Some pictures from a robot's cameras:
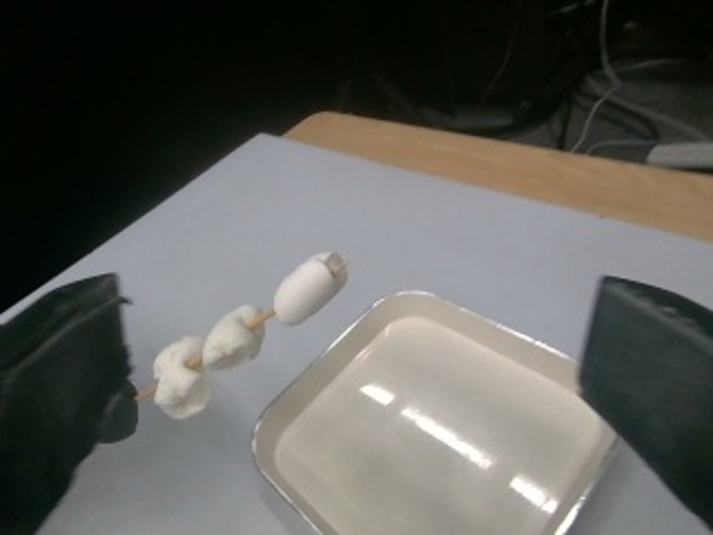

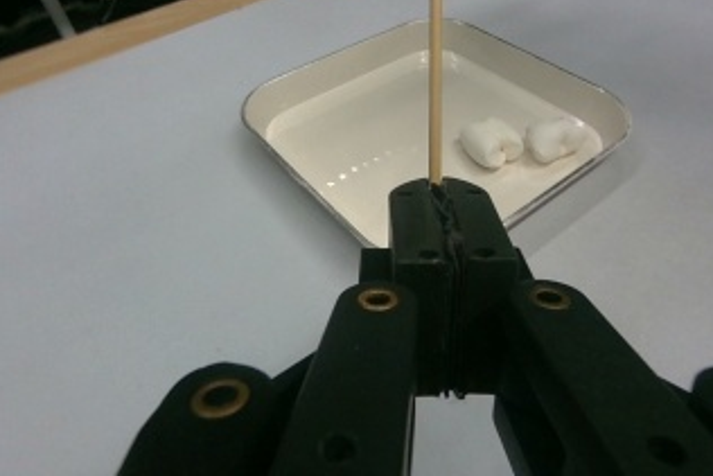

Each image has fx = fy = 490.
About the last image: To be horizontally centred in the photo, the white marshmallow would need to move left.
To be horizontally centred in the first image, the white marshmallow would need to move right.
